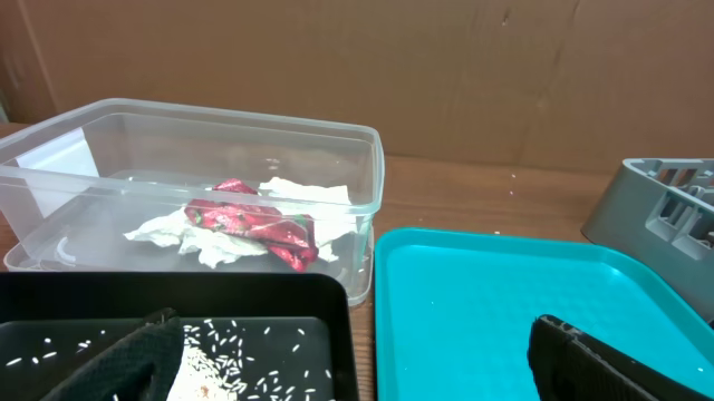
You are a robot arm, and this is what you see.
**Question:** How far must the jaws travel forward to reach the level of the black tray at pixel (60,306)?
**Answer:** The black tray at pixel (60,306) is 0.136 m ahead.

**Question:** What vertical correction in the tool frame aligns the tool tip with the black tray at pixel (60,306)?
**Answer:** The up/down offset of the black tray at pixel (60,306) from the tool axis, in the gripper's own frame, is 0.118 m down.

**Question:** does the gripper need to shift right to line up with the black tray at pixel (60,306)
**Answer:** No.

